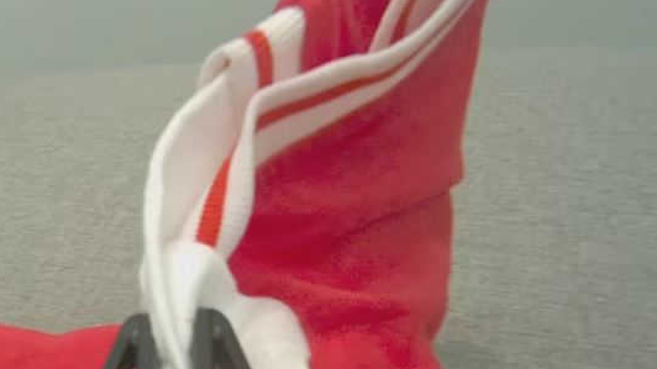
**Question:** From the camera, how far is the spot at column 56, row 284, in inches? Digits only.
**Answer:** 9.0

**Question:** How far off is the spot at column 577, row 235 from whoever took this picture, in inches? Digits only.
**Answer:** 9.1

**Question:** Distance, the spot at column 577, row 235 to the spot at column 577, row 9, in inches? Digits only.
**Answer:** 19.9

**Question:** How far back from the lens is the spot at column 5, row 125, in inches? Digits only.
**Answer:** 14.2

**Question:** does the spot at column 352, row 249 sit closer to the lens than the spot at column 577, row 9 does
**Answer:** Yes.

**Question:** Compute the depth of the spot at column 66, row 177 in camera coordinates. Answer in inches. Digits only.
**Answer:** 11.6

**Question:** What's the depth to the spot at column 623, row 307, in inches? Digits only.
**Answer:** 8.1

